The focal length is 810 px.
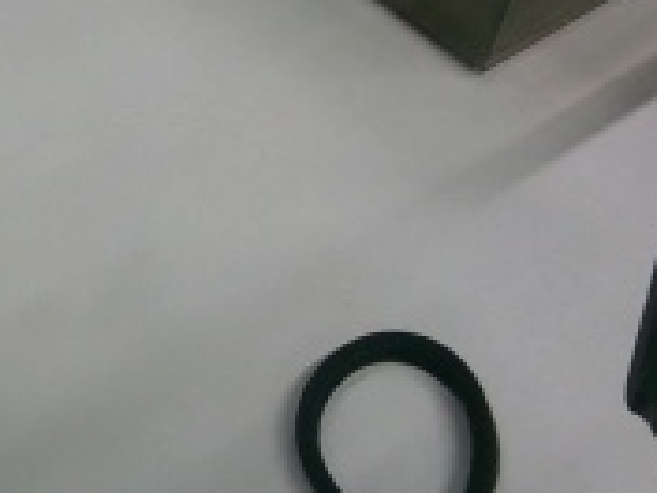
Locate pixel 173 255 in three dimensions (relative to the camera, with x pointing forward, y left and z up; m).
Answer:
(0.216, 0.042, -0.003)

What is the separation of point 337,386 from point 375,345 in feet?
0.045

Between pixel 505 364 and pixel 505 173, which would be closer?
pixel 505 364

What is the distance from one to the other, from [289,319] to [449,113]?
0.090 meters

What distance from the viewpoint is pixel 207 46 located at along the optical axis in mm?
265

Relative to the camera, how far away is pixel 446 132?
255mm

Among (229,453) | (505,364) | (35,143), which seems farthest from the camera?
(35,143)

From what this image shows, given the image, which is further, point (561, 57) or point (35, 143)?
point (561, 57)

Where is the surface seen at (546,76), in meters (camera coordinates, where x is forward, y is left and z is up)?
(0.275, -0.067, 0.054)

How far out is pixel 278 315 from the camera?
0.210 meters

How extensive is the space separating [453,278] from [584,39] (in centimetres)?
11.2

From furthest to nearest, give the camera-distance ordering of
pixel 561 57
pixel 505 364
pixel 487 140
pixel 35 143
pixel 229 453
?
pixel 561 57 > pixel 487 140 > pixel 35 143 > pixel 505 364 > pixel 229 453

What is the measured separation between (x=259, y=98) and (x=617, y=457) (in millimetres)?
137

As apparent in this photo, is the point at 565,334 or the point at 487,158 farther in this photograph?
the point at 487,158

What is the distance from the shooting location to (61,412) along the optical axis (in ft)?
0.610

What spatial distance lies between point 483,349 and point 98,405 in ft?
0.314

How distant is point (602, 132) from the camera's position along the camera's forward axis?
0.263 metres

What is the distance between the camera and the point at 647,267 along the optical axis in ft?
0.772

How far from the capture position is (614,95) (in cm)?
27.3

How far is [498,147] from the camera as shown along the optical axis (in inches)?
10.02

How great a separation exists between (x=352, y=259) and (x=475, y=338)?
0.036m

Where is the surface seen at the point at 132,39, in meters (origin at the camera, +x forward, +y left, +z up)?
(0.263, 0.065, 0.070)

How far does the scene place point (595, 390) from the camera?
0.694 feet
